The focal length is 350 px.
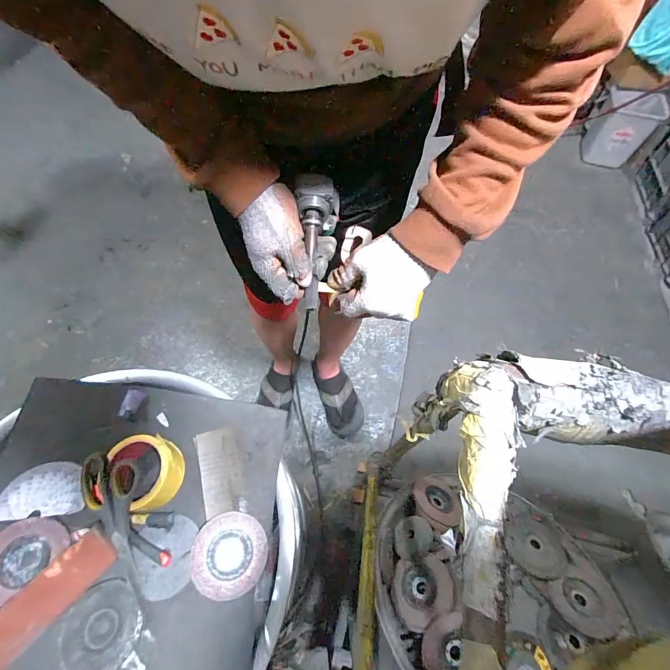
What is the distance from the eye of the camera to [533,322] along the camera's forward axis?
109.8 centimetres

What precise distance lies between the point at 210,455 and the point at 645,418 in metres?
0.47

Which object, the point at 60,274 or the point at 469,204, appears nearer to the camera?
the point at 469,204

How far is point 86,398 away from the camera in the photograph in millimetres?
525

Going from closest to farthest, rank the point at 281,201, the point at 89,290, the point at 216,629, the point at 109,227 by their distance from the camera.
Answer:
the point at 281,201 < the point at 216,629 < the point at 89,290 < the point at 109,227

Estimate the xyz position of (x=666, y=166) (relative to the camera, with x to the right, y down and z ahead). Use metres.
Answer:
(1.193, -0.608, 1.247)

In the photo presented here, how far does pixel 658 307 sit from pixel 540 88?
1270 mm

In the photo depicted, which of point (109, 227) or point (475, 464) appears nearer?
point (475, 464)

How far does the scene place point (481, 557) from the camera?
177 millimetres

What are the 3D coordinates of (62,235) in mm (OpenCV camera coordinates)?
(-920, -337, 1171)

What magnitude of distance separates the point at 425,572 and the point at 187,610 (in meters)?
0.33

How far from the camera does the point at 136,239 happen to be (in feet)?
3.85

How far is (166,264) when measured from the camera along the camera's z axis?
112.9 centimetres

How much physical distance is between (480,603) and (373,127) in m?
0.42

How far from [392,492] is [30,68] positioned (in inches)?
80.61

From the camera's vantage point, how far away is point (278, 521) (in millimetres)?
467

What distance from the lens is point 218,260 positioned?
1140 mm

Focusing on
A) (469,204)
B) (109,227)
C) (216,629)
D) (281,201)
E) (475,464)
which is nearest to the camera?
(475,464)

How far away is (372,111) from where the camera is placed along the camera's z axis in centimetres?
36.8

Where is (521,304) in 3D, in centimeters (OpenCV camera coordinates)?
(61.6, -10.2, 114.3)

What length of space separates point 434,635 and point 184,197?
135.1 cm

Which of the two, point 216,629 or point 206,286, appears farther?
point 206,286

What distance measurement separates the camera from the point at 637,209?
4.271 feet
